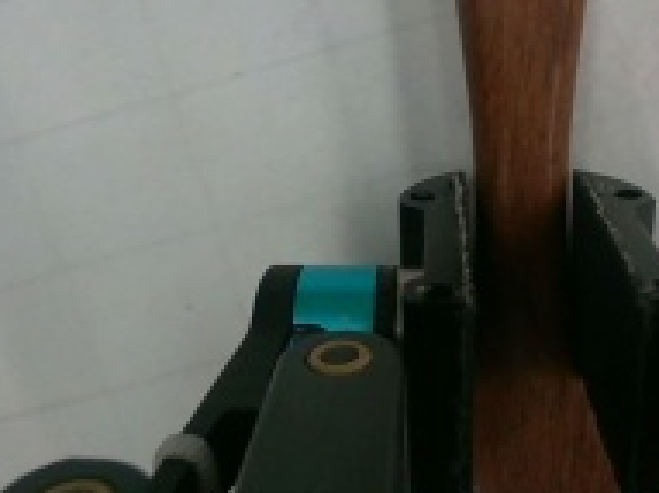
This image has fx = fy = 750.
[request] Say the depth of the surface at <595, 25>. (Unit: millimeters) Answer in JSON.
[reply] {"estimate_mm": 100}
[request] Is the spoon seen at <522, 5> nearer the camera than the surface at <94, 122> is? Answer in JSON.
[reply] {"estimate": true}
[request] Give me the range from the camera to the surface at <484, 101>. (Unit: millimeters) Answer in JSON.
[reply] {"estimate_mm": 86}
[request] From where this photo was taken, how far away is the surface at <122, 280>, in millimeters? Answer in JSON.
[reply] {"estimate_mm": 118}
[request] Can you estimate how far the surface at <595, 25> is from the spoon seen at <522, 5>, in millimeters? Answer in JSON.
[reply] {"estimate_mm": 25}
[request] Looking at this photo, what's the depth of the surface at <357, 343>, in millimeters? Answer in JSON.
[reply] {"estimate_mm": 68}
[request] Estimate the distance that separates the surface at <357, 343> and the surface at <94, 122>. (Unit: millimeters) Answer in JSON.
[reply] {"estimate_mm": 64}
